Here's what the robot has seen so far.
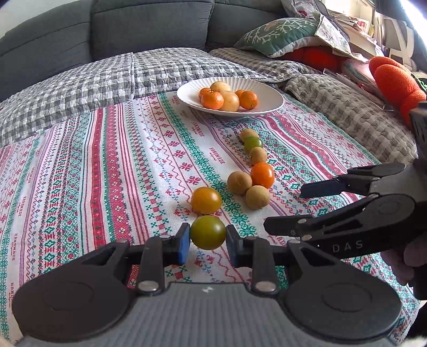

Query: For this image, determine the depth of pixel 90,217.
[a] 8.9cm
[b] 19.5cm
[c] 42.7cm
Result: [b] 19.5cm
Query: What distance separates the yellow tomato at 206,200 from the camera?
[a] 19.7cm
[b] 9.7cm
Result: [a] 19.7cm
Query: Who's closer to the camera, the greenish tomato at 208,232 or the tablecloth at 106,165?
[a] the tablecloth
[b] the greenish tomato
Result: [b] the greenish tomato
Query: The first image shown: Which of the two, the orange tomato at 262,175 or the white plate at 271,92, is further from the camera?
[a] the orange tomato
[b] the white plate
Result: [b] the white plate
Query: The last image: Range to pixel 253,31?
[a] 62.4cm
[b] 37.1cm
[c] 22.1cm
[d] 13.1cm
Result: [a] 62.4cm
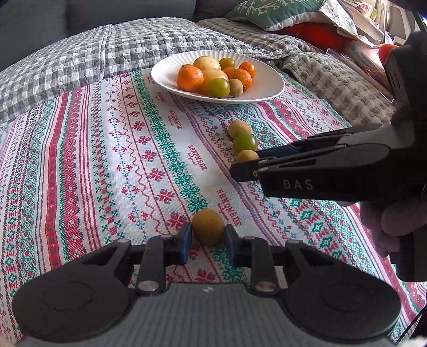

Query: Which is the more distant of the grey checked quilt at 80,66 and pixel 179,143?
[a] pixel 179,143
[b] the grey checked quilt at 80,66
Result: [b] the grey checked quilt at 80,66
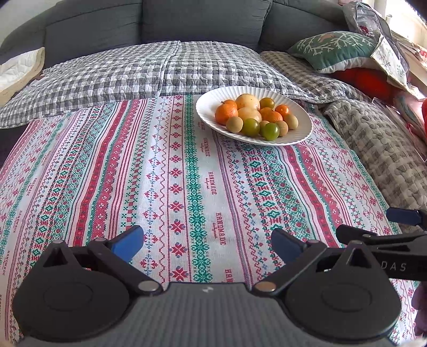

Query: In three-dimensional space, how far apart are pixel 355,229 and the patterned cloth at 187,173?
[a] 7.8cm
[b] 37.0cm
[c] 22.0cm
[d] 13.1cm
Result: [c] 22.0cm
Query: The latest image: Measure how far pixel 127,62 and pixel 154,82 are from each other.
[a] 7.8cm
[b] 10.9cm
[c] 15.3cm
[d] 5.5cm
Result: [c] 15.3cm
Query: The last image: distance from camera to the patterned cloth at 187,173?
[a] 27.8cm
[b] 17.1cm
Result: [a] 27.8cm
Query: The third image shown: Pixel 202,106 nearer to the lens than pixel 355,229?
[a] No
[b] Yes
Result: [a] No
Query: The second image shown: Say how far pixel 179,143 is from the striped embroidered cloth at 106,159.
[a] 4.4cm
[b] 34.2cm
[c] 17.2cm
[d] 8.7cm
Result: [d] 8.7cm
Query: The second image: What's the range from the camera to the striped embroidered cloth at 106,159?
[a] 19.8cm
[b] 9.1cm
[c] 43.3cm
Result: [a] 19.8cm
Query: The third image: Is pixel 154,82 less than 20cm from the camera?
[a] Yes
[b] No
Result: [b] No
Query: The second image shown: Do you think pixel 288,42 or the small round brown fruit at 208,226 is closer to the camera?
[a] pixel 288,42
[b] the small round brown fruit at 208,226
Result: [b] the small round brown fruit at 208,226
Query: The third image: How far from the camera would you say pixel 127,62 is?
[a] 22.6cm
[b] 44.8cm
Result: [b] 44.8cm
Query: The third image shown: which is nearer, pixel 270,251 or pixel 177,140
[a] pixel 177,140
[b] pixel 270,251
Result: [b] pixel 270,251
